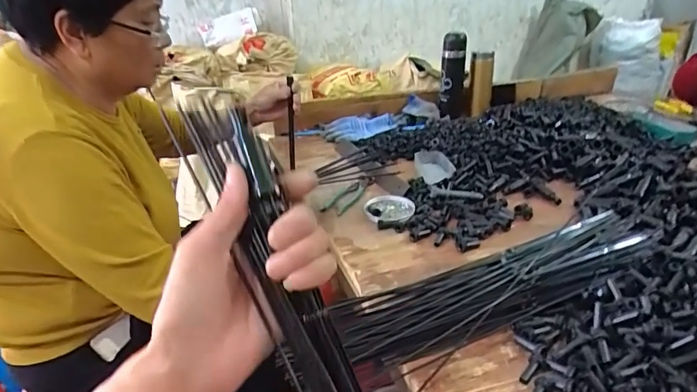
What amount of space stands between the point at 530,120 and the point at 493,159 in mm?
230

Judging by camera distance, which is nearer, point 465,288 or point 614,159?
point 465,288

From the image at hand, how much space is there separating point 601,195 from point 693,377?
41.5cm

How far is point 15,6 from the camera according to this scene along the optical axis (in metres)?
0.606

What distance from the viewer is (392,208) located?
2.786 feet

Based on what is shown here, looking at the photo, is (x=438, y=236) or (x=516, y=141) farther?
(x=516, y=141)

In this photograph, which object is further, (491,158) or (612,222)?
(491,158)

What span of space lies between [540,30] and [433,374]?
2.583 metres

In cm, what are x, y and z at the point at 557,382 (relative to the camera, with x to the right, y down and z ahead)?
(21.6, 19.3, 48.2)

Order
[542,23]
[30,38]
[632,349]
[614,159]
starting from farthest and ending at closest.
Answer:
[542,23], [614,159], [30,38], [632,349]

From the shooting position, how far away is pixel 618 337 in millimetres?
512

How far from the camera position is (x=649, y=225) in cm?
71.1

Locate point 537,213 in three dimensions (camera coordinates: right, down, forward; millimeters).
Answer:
(332, 31, 819)

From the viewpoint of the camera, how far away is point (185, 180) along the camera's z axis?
222.1 cm

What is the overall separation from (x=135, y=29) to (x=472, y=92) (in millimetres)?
896

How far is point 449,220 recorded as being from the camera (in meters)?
0.786

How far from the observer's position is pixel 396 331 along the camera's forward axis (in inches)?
21.41

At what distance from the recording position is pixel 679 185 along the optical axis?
786 mm

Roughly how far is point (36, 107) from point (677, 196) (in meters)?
0.977

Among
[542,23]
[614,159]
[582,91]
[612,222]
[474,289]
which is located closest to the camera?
[474,289]

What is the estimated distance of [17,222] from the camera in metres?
0.620

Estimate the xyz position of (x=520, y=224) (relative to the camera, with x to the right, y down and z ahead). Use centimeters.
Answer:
(28.9, 4.9, 78.7)

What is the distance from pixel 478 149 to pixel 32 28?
2.620 feet
